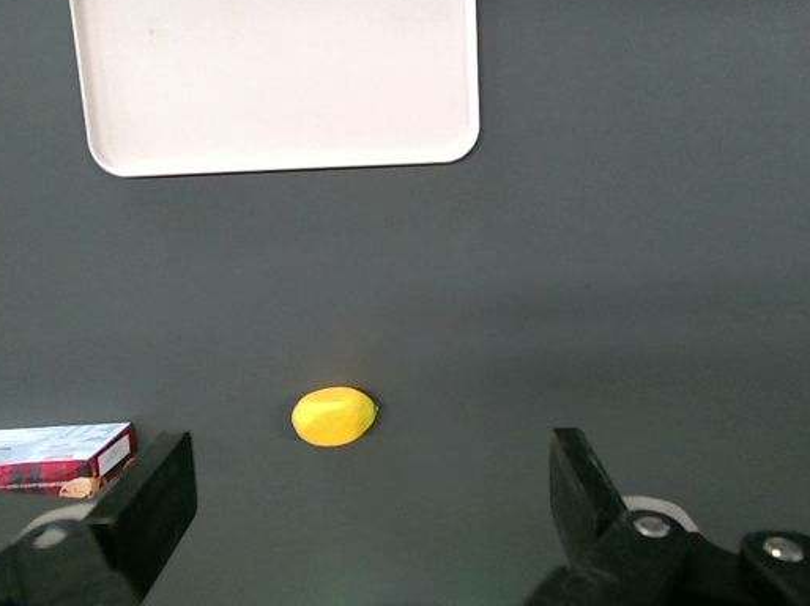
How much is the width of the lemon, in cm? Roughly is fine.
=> 6 centimeters
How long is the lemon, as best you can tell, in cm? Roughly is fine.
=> 9 centimeters
